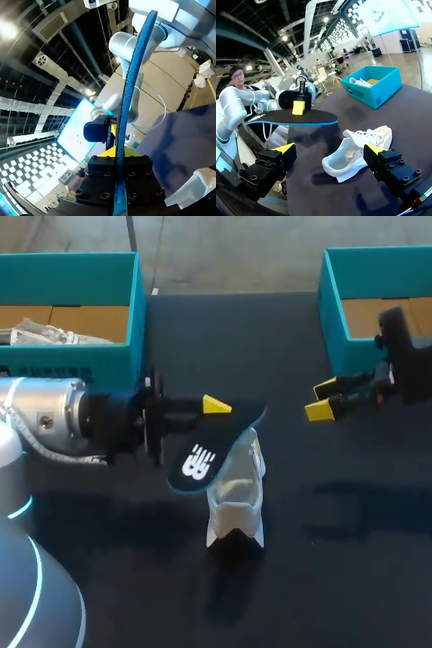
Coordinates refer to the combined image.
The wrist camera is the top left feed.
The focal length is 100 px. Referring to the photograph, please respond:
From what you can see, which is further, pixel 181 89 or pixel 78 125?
pixel 181 89

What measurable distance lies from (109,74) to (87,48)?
3190 millimetres

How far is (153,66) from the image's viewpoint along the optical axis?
2059mm

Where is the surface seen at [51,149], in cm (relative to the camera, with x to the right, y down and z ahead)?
(-410.5, 288.5, 540.9)

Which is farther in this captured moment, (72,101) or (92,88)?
(92,88)

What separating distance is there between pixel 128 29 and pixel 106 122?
720.8 cm

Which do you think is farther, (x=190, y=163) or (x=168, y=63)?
(x=168, y=63)

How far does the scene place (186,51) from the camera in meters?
1.539

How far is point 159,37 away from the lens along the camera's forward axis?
318mm

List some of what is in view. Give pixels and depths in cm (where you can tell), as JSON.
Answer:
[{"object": "shoe", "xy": [193, 189]}, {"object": "insole", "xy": [130, 90], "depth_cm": 6.8}]

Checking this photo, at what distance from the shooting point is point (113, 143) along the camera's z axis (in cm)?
30.2

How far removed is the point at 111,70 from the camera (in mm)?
7209

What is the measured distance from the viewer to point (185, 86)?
1880 mm

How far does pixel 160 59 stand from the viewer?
2014 millimetres

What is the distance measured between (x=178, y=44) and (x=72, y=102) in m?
6.904

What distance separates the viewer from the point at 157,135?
667mm

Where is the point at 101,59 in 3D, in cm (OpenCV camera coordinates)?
(-52.5, -331.4, 588.6)

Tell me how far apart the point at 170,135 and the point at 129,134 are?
1.686m
